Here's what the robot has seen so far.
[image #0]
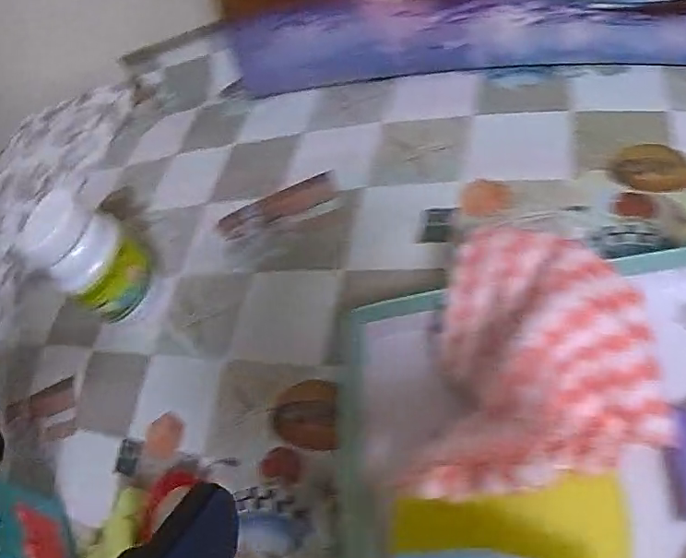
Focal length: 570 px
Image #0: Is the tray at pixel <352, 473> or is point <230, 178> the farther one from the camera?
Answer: When the tray at pixel <352, 473> and point <230, 178> are compared by camera distance, the farther is point <230, 178>.
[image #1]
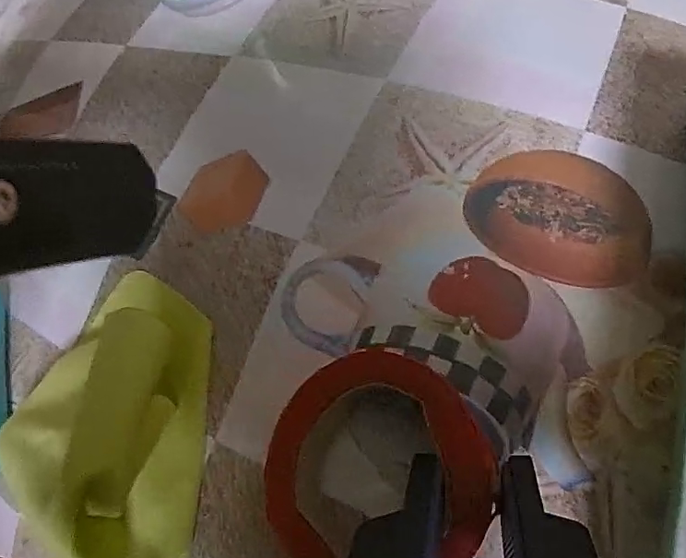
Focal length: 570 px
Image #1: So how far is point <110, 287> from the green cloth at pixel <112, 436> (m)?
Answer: Going straight from point <110, 287> to the green cloth at pixel <112, 436> covers 0.085 m.
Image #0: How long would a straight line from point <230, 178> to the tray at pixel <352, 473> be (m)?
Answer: The real-world distance between point <230, 178> and the tray at pixel <352, 473> is approximately 0.270 m.
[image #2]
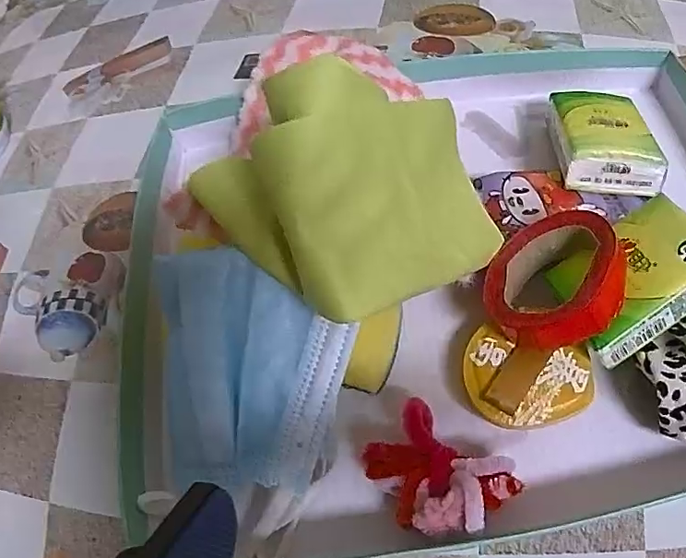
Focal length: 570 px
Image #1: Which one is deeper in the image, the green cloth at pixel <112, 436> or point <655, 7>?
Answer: Seen from the camera, of point <655, 7> and the green cloth at pixel <112, 436> the further one is point <655, 7>.
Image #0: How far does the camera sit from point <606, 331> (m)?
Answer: Measured from the camera, point <606, 331> is 0.211 m away.
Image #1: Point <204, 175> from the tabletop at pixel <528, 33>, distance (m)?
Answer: A straight line from point <204, 175> to the tabletop at pixel <528, 33> would be 0.119 m long.
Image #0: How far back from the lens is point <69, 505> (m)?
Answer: The distance from the camera to point <69, 505> comes out to 0.338 m.
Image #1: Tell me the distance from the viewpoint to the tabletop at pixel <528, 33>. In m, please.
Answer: The distance from the camera to the tabletop at pixel <528, 33> is 0.173 m.
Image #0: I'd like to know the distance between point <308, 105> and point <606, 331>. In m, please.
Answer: A straight line from point <308, 105> to point <606, 331> would be 0.321 m long.
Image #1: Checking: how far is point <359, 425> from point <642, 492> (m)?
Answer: The distance of point <359, 425> from point <642, 492> is about 0.074 m.
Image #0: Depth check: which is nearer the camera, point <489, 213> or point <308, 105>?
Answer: Looking at point <489, 213> and point <308, 105>, what sits nearer the lens is point <489, 213>.
